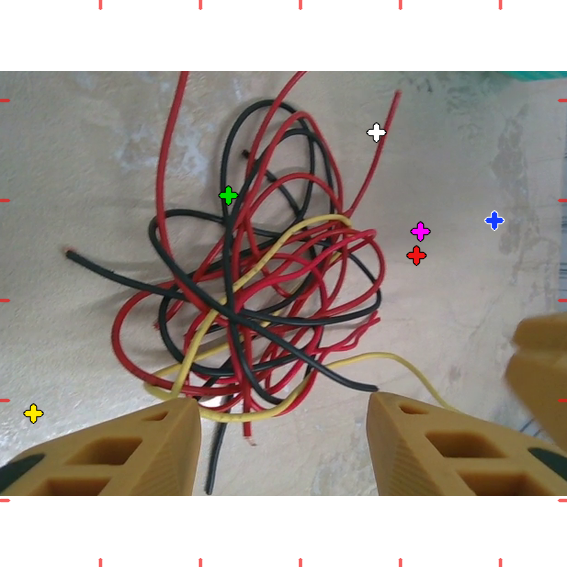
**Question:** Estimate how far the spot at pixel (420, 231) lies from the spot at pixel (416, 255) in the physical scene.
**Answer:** About 2.0 cm.

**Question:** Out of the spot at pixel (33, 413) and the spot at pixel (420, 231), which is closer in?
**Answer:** The spot at pixel (33, 413).

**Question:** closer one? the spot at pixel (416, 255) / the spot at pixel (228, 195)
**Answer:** The spot at pixel (228, 195).

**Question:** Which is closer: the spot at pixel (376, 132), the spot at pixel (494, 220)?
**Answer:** The spot at pixel (376, 132).

